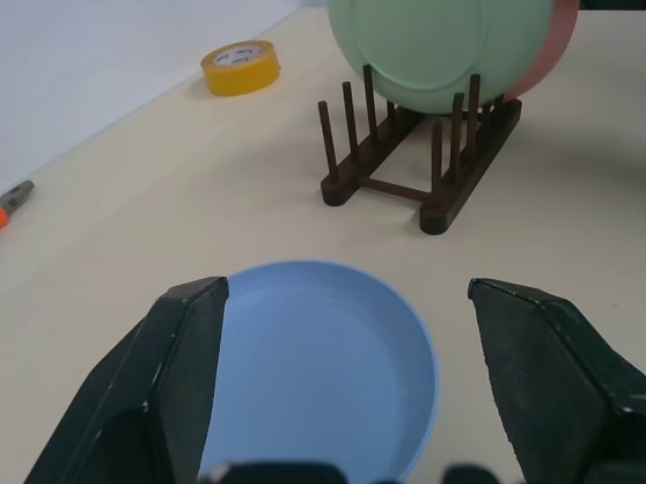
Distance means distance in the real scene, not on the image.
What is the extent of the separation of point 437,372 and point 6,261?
0.407m

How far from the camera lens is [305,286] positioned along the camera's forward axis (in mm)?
329

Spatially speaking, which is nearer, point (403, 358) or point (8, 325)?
point (403, 358)

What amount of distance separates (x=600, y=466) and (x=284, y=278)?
28.3 cm

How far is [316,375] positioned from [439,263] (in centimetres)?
12.7

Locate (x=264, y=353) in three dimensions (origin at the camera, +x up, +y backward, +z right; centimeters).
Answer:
(-7.3, -29.4, -3.8)

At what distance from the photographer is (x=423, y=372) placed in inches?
10.15

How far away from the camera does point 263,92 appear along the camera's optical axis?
0.617m

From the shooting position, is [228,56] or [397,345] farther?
[228,56]

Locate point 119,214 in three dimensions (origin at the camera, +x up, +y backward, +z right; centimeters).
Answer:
(2.7, -44.7, -20.1)

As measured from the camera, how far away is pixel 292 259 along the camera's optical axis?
332mm

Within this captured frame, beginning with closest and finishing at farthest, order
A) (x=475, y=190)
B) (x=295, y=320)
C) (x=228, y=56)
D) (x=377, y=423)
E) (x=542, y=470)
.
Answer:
(x=542, y=470) → (x=377, y=423) → (x=295, y=320) → (x=475, y=190) → (x=228, y=56)

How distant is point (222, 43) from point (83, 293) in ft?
1.699

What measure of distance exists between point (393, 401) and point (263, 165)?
294mm

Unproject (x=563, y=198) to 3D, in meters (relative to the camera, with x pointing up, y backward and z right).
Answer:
(0.035, -0.370, 0.193)

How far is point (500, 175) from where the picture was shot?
40.5 cm

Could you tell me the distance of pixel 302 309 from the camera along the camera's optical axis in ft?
1.036

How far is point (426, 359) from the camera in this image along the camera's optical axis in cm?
25.9

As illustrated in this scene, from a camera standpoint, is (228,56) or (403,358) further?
(228,56)

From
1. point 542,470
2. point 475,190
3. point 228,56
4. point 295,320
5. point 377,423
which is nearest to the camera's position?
point 542,470

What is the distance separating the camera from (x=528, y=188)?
1.265ft

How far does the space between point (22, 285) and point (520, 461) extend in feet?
1.416

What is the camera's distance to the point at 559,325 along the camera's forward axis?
7.4 cm
